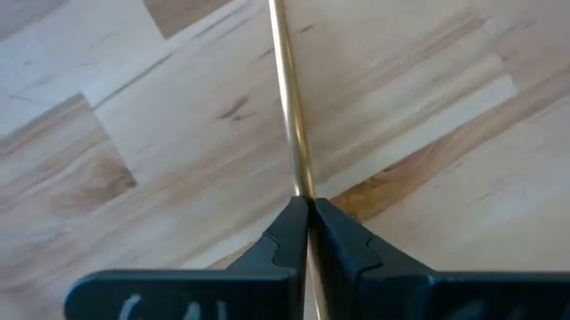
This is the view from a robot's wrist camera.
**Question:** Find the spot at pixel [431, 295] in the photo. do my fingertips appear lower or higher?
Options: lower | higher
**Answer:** higher

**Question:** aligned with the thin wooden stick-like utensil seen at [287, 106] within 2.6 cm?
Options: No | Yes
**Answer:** No

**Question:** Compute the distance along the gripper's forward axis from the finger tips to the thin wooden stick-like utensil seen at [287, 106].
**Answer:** 0.011 m

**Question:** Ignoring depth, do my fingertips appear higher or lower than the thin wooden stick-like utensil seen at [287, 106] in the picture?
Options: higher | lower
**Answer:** lower

